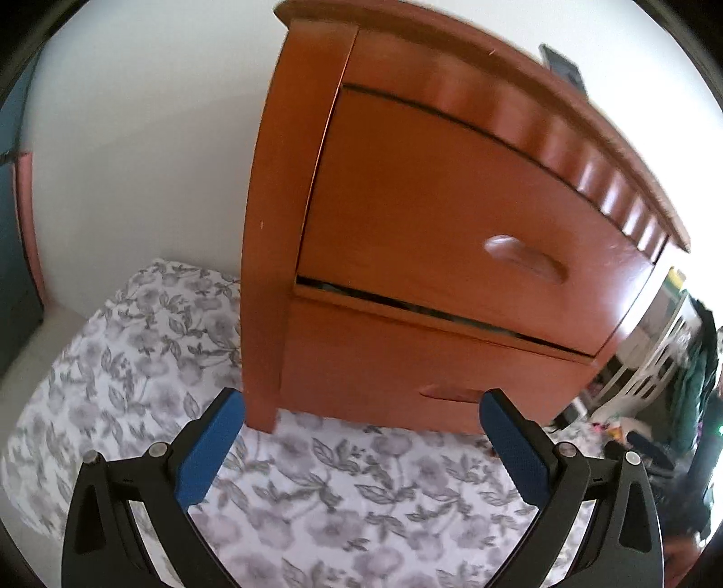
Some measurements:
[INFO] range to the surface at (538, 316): 0.239 metres
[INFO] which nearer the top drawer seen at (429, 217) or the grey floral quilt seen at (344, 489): The top drawer
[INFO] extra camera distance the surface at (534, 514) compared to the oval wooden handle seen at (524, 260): 0.111 metres
